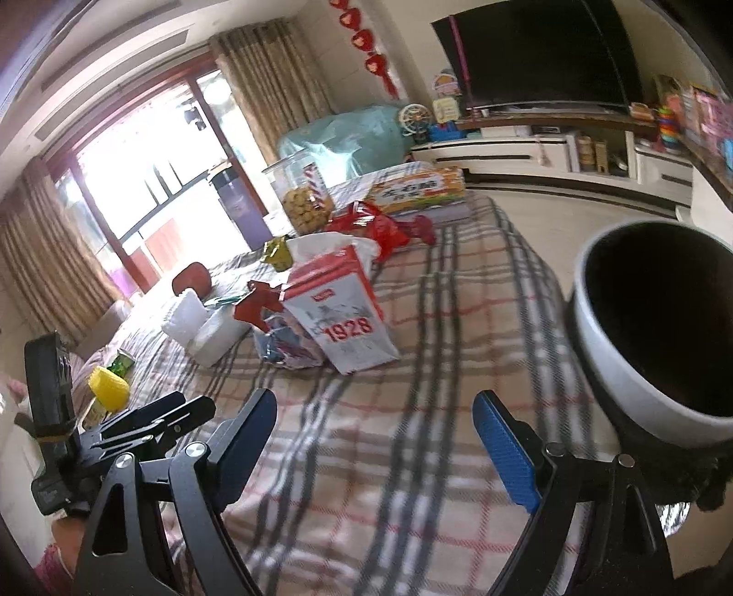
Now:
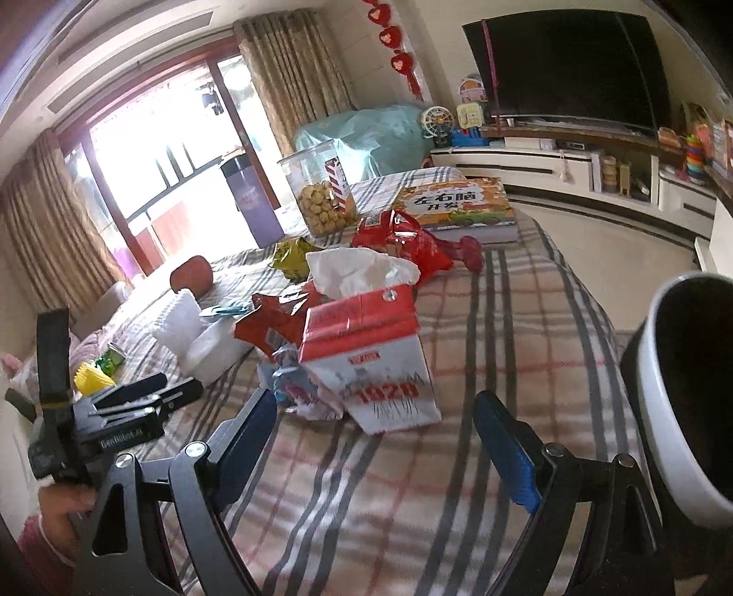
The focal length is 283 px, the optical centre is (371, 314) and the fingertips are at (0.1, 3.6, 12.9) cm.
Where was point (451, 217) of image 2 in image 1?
[413, 203]
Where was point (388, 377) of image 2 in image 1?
[345, 314]
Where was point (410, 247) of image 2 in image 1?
[370, 228]
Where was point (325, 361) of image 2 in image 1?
[296, 300]
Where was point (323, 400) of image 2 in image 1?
[304, 348]
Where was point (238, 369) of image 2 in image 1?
[239, 346]
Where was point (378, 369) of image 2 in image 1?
[336, 305]
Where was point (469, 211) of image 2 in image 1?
[429, 196]
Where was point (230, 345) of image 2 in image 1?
[231, 327]
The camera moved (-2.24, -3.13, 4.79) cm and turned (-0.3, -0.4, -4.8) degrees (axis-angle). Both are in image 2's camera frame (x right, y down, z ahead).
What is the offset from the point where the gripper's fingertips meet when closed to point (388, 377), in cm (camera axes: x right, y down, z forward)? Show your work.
In image 1: (345, 314)
Lens distortion: small
Without the rotation = (345, 314) rotated by (0.3, 0.4, 4.8) degrees = (347, 310)
Disparity in y = 310 - 377 = -67 px
Pixels from centre = 310 - 314 = -4 px
Depth = (focal length * move down - pixels from centre * move ahead) / disparity = (283 * (-3.13) - (-4) * 4.79) / (-67) = (-885.79 - (-19.16)) / (-67) = -866.63 / (-67) = 12.9 cm
Right of the camera = (x - centre x) * depth / focal length = (388 - 371) * 12.9 / 283 = 0.8 cm
Down from the camera = (y - centre y) * depth / focal length = (377 - 314) * 12.9 / 283 = 2.9 cm
From the fingertips = (right, down, depth) - fingertips = (0.8, 2.9, 12.9) - (0.1, 3.6, 12.9) = (0.7, -0.7, 0.0) cm
Is that point where the fingertips would close? yes
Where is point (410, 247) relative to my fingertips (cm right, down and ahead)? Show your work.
In image 1: (370, 228)
Lens distortion: small
Without the rotation = (370, 228) rotated by (0.3, 0.4, 4.8) degrees = (379, 227)
Disparity in x = 379 - 410 = -31 px
Pixels from centre = 379 - 371 = 8 px
Depth = (focal length * move right - pixels from centre * move ahead) / disparity = (283 * (-2.24) - 8 * 4.79) / (-31) = (-633.92 - 38.32) / (-31) = -672.24 / (-31) = 21.7 cm
Right of the camera ~ 3.0 cm
Down from the camera ~ -5.3 cm
From the fingertips = (right, down, depth) - fingertips = (3.0, -5.3, 21.7) - (0.1, 3.6, 12.9) = (2.9, -8.9, 8.8) cm
Is that point where the fingertips would close? no
